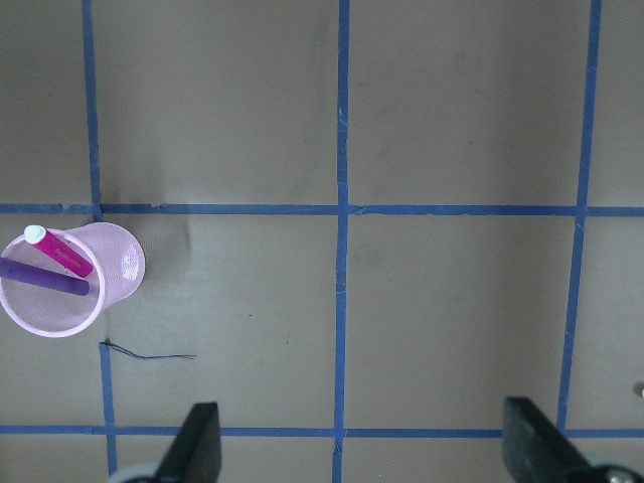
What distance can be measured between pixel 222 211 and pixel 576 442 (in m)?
0.448

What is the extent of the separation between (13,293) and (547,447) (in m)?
0.418

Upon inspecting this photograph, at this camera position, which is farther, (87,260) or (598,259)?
(598,259)

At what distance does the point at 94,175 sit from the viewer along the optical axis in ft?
1.518

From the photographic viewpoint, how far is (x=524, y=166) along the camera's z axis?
459mm

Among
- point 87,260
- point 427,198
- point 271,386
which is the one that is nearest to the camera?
point 87,260

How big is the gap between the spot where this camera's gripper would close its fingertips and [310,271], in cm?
31.8

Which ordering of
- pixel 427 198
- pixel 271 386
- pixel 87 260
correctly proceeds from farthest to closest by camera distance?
pixel 271 386 → pixel 427 198 → pixel 87 260

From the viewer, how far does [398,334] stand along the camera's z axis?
0.486 metres

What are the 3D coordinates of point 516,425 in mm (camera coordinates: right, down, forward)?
(55, 53, 134)

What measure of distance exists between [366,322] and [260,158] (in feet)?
0.650

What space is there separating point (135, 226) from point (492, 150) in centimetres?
36.2

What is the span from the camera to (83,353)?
0.490m

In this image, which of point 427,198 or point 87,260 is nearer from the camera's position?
point 87,260

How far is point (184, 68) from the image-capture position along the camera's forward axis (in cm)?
44.7

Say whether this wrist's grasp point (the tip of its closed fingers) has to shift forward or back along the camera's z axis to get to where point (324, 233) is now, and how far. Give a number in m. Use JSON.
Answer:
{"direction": "forward", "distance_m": 0.310}

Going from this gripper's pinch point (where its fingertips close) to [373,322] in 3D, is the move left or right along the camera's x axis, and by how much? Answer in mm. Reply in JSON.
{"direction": "right", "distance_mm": 40}

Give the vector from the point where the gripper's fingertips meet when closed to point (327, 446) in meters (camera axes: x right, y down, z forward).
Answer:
(-0.008, 0.163, 0.344)

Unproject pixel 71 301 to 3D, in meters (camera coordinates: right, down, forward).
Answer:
(-0.235, 0.056, 0.435)

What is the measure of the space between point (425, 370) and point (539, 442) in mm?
384

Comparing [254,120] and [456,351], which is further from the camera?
[456,351]

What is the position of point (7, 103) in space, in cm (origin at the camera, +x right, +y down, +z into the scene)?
(-30.8, -13.5, 45.3)

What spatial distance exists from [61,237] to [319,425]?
31.3 cm

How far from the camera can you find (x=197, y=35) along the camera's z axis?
0.442 m

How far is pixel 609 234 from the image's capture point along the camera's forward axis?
469 millimetres

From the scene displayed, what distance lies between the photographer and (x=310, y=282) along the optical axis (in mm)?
478

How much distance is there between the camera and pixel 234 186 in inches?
18.25
